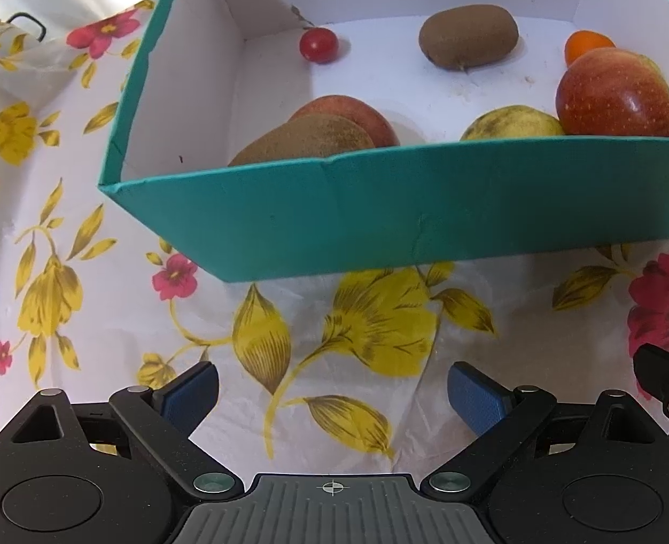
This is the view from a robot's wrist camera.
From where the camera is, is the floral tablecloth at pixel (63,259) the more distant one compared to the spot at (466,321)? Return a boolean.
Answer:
true
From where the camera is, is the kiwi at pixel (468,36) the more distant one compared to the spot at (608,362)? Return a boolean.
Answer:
true
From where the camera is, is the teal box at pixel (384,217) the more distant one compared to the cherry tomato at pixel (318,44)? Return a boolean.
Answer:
false
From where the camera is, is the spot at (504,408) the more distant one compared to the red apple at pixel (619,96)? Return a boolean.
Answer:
false
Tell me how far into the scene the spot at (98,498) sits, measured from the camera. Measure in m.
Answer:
0.050 m
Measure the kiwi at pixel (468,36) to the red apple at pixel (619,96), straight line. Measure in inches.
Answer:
4.9 in
